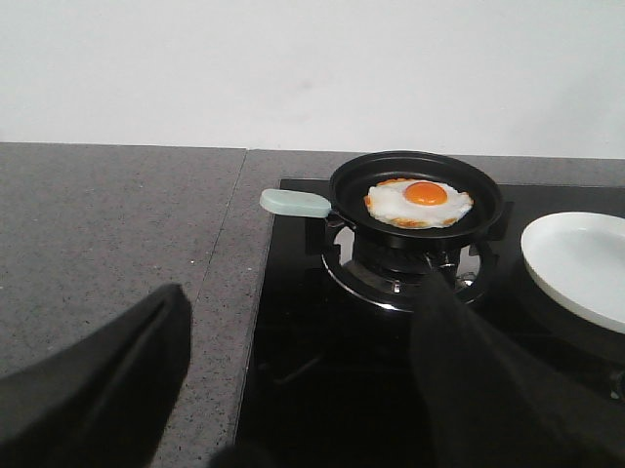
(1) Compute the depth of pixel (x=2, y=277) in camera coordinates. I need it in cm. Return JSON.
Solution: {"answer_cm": 48.8}
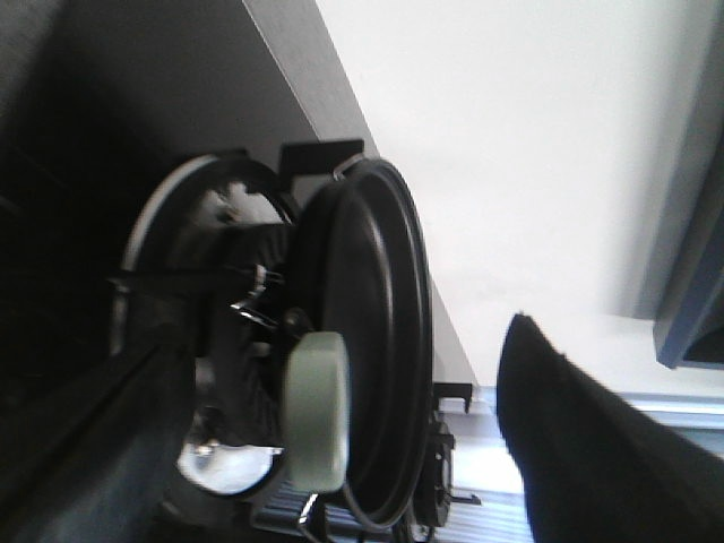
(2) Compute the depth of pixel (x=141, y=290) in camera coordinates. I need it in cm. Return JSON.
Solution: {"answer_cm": 20.2}
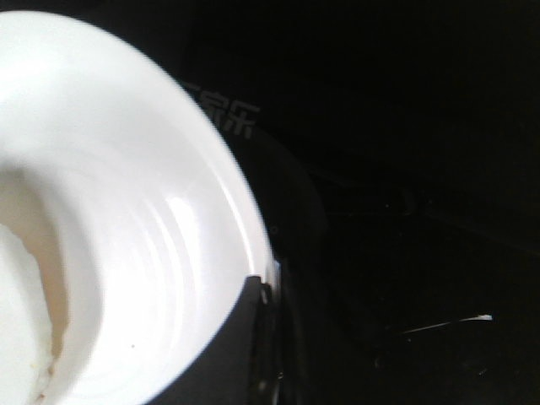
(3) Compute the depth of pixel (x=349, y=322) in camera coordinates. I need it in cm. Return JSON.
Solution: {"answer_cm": 14.7}
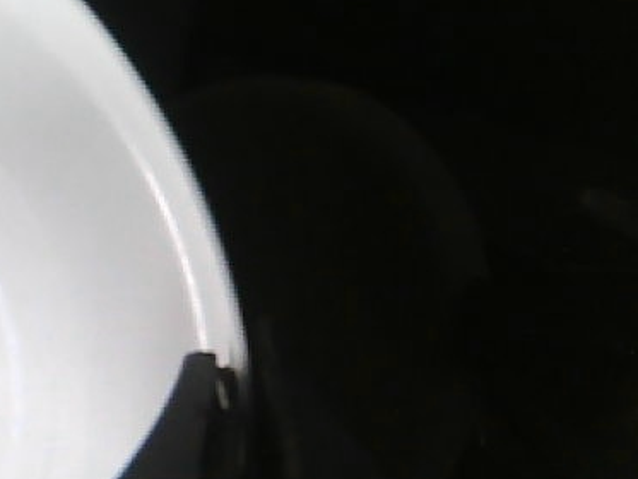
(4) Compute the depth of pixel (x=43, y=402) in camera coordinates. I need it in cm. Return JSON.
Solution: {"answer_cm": 13.0}
